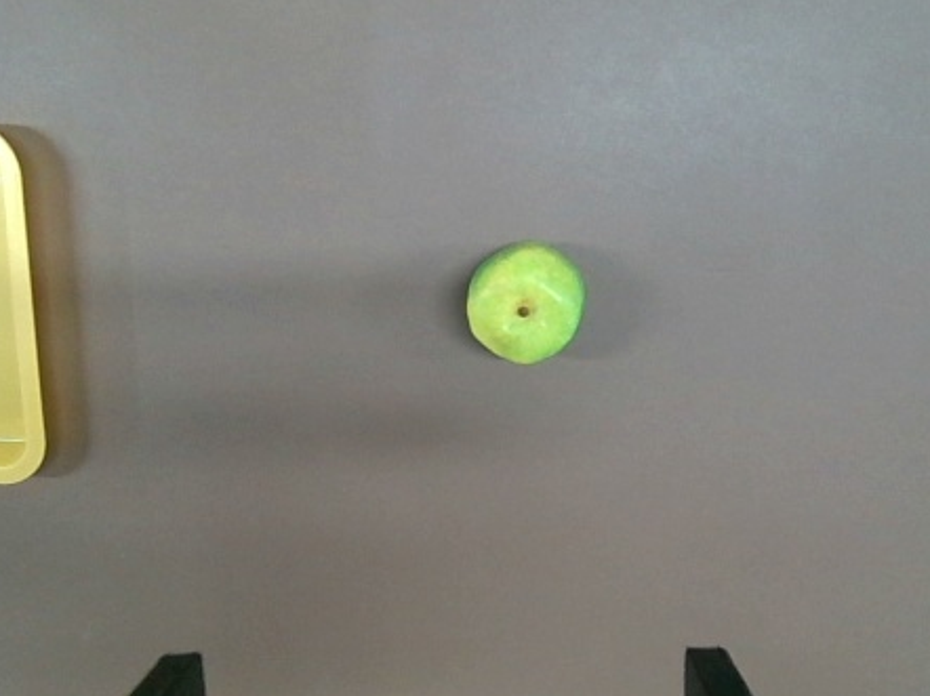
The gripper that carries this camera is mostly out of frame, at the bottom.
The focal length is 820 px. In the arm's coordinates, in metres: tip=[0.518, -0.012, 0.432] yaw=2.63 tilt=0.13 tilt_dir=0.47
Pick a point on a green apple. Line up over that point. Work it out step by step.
Green apple: pixel (524, 297)
Where the gripper would land: (519, 333)
Gap right in the picture ≈ 0.004 m
Gap up in the picture ≈ 0.023 m
Picture right, in the arm's axes = (cos(yaw), sin(yaw)) = (cos(2.63), sin(2.63)) = (-0.872, 0.490)
Picture up, in the arm's axes = (-sin(yaw), cos(yaw)) = (-0.490, -0.872)
Move = gap right × picture right + gap up × picture up = 0.004 × (-0.872, 0.490) + 0.023 × (-0.490, -0.872) = (-0.015, -0.018) m
New position = tip + move = (0.518, -0.012) + (-0.015, -0.018) = (0.503, -0.030) m
Distance to move = √((-0.015)² + (-0.018)²) = 0.023 m
Lined up before moving (within 0.02 m)? 0.023 ≥ 0.02, so no
